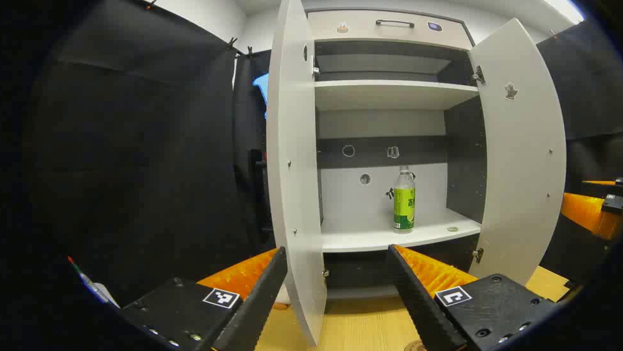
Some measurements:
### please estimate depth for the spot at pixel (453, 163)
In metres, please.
The camera is separated from the spot at pixel (453, 163) by 0.639 metres.

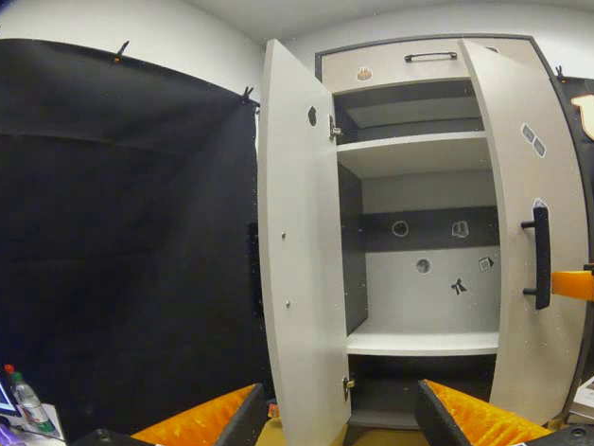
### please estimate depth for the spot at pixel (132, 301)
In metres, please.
The camera is separated from the spot at pixel (132, 301) by 0.855 metres.

